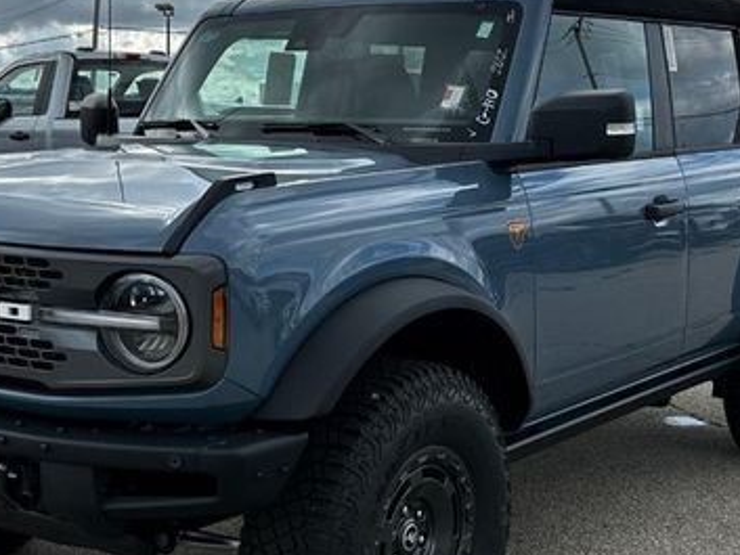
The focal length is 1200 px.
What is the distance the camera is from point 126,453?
248 cm

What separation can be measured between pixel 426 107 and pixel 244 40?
94 cm

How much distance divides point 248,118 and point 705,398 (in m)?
3.59

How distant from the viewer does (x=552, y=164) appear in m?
3.58

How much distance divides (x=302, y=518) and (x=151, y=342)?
1.72 feet

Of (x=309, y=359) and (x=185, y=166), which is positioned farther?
(x=185, y=166)

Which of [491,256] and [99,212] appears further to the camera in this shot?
[491,256]

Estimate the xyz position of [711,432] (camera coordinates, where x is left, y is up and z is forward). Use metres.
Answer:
(-1.63, -0.74, 5.76)

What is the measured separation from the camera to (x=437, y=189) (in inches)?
124

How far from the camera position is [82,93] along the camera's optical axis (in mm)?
11139

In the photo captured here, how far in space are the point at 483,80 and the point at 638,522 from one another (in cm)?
182

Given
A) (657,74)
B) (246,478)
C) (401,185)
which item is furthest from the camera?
(657,74)

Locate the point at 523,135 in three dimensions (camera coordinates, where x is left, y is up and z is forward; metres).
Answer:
(-0.44, 0.41, 3.51)

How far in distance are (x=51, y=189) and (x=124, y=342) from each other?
0.53 metres

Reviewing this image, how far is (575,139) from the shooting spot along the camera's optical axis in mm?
3252

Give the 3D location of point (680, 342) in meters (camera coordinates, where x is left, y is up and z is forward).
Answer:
(-1.10, -0.23, 4.30)

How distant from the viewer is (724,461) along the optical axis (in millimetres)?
5256

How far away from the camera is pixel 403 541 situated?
2996mm

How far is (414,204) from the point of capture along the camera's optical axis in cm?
305

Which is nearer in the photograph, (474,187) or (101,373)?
(101,373)

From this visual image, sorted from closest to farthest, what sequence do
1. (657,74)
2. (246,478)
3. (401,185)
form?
(246,478)
(401,185)
(657,74)

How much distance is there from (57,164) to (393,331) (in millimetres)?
1155

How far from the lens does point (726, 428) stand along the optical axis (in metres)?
5.84
